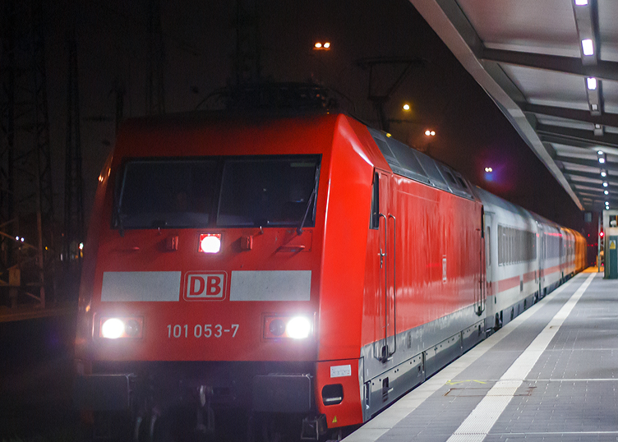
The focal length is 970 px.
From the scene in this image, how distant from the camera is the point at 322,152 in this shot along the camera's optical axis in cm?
826

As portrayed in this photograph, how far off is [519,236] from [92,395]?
18.7 meters

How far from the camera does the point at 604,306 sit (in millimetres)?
27176

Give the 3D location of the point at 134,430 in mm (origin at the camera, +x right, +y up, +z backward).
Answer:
(-1430, -1714, -7889)

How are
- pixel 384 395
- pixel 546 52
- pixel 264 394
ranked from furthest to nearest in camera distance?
1. pixel 546 52
2. pixel 384 395
3. pixel 264 394

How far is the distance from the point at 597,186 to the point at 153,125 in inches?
1285

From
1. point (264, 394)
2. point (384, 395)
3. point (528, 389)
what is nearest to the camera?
point (264, 394)

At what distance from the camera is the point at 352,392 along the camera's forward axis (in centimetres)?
809

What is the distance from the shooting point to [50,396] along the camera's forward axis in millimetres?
13176

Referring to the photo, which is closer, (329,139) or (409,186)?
(329,139)

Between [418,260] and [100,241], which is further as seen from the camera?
[418,260]

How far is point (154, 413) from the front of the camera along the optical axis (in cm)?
792

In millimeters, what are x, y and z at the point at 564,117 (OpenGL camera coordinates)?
(4718, 1921, -17832)

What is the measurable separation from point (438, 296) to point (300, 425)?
493 cm

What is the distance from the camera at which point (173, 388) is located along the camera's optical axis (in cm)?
789

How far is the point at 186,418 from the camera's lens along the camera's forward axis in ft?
26.4

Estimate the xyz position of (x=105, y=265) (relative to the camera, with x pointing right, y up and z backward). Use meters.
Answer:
(-1.73, -0.38, -8.21)

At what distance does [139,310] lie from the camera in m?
8.03

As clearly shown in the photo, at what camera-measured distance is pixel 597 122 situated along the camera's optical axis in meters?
17.8

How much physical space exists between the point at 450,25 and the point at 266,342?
5765mm

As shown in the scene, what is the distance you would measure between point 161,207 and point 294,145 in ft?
4.20

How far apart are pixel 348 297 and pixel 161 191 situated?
1.90 m

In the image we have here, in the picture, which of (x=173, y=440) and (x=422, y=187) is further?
(x=422, y=187)
